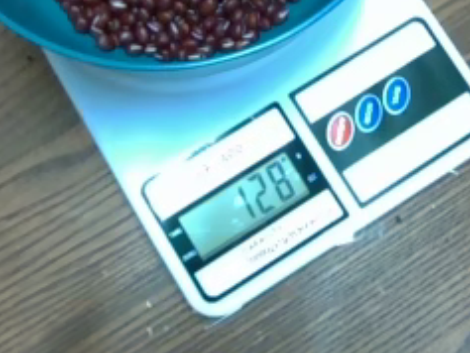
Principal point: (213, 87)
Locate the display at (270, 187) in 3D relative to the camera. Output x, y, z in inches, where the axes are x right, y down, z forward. [0.9, 1.6, 10.4]
